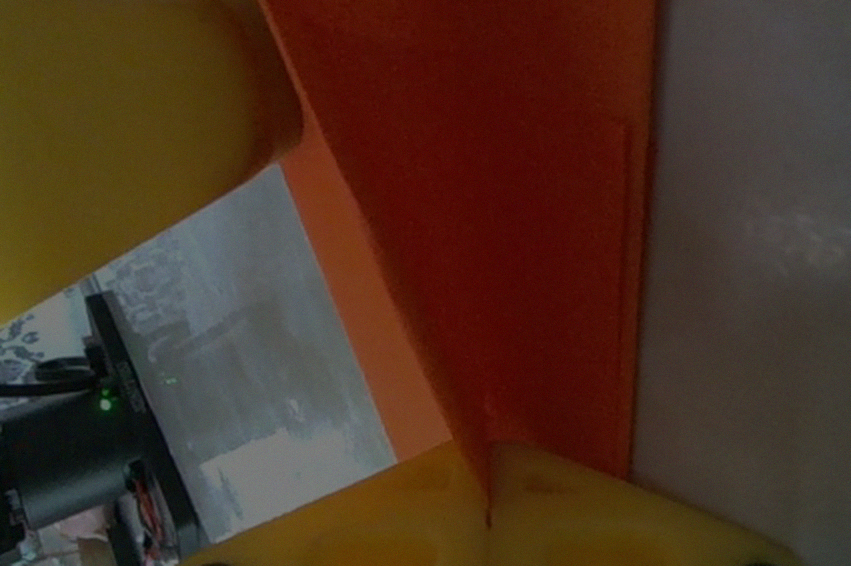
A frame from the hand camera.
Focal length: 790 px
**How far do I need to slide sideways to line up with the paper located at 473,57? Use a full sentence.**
The arm's lateral step to align the jaws with the paper located at 473,57 is 0.2 centimetres left.

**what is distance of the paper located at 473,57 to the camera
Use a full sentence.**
The paper located at 473,57 sits 6.8 centimetres from the camera.

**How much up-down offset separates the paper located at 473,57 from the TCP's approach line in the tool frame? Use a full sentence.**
In the gripper frame, the vertical correction needed to align with the paper located at 473,57 is 5.3 centimetres up.

